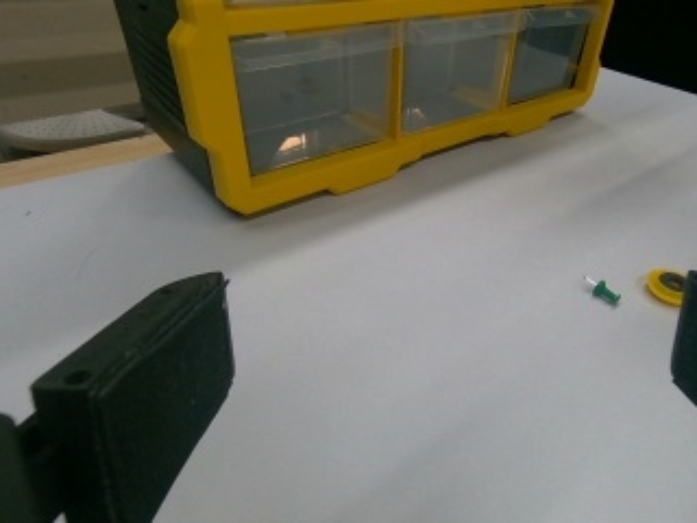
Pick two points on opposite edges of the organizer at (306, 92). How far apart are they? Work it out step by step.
Physical size: about 39.4 cm
Edge pixels: (144, 106), (580, 106)
Size in pixels = 580 - 144 = 436 px
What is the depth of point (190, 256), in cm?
27.1
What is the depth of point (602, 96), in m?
0.542
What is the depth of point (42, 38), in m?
1.023
